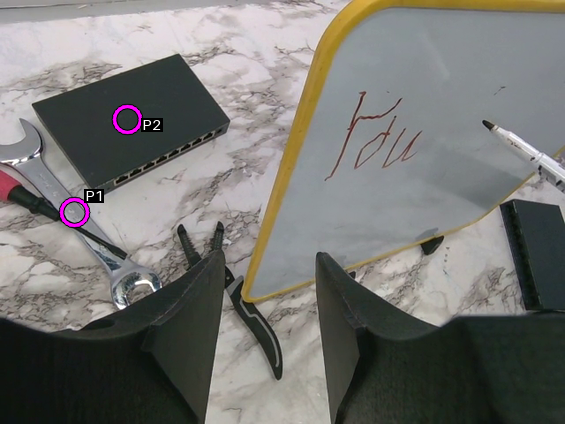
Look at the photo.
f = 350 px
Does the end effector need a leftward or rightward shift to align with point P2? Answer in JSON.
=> {"answer": "left"}
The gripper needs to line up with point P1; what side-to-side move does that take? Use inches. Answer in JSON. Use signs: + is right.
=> {"right_in": -7.3}
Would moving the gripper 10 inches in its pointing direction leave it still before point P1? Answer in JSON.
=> {"answer": false}
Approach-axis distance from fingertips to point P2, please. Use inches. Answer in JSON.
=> {"answer_in": 8.4}
